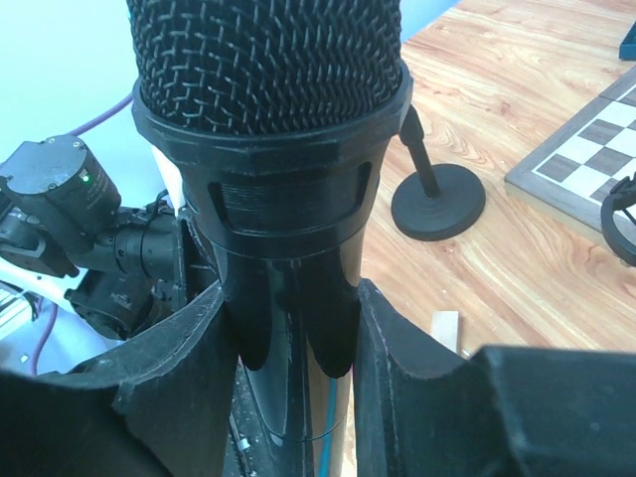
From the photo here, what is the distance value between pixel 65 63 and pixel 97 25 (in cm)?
7.4

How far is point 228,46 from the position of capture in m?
0.064

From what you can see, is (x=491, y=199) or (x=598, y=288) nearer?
(x=598, y=288)

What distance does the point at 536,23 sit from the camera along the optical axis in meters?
0.642

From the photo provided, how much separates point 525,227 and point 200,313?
42.6 cm

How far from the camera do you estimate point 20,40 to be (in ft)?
1.870

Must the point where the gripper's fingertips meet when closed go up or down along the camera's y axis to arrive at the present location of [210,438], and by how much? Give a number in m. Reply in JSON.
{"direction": "down", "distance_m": 0.035}

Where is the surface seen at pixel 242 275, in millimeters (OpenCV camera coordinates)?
(-17, 8, 97)

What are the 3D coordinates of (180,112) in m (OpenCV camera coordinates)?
(-0.023, -0.021, 0.070)

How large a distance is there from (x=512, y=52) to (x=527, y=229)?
1.058ft

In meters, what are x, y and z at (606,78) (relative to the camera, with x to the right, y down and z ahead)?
(0.351, -0.195, 0.522)

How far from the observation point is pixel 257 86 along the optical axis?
0.218 ft

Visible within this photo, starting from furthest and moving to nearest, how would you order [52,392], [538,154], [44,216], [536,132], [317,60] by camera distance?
[536,132]
[538,154]
[44,216]
[317,60]
[52,392]

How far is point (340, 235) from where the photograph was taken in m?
0.092

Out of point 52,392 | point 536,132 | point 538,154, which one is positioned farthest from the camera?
point 536,132

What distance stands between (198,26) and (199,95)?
0.010 meters

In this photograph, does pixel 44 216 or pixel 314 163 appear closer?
pixel 314 163

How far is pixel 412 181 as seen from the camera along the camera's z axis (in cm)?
53.9

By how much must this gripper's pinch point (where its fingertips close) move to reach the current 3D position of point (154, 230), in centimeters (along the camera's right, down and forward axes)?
(-11.6, -2.4, 17.5)

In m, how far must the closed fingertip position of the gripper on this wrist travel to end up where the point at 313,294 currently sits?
0.049

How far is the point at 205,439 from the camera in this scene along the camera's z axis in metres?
0.104

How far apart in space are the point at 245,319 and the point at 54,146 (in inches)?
10.31

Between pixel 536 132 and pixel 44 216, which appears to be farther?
pixel 536 132

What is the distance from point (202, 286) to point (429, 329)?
0.246 meters

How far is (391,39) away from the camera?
0.241 feet

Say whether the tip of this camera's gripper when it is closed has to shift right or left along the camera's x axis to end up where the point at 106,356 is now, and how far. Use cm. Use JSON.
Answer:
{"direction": "left", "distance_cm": 3.1}

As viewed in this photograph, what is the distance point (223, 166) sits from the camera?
0.072 meters
